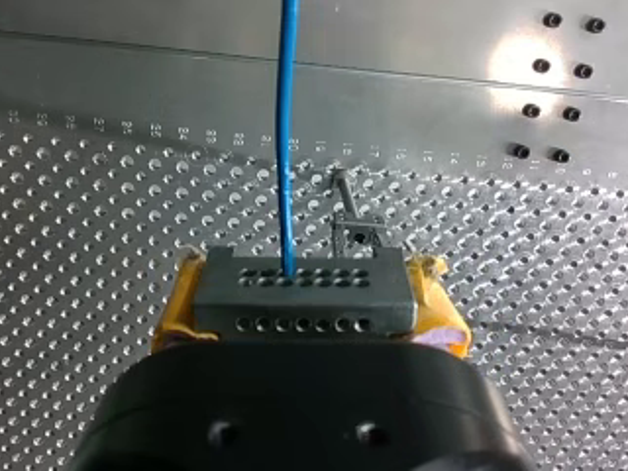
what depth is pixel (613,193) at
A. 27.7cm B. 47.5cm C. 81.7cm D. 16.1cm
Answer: B.
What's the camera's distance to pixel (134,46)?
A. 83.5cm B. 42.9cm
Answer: B.
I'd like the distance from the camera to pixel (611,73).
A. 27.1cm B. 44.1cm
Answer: B.
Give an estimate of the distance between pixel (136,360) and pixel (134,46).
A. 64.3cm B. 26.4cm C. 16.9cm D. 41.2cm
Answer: B.
